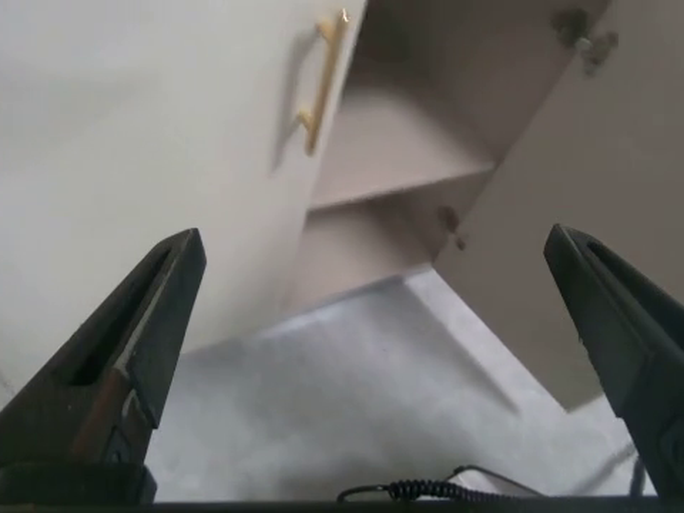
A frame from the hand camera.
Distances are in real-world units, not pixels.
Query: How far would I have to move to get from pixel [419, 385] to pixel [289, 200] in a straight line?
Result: 54.3 cm
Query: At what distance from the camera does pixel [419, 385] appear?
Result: 94.7 cm
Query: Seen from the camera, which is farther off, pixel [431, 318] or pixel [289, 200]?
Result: pixel [431, 318]
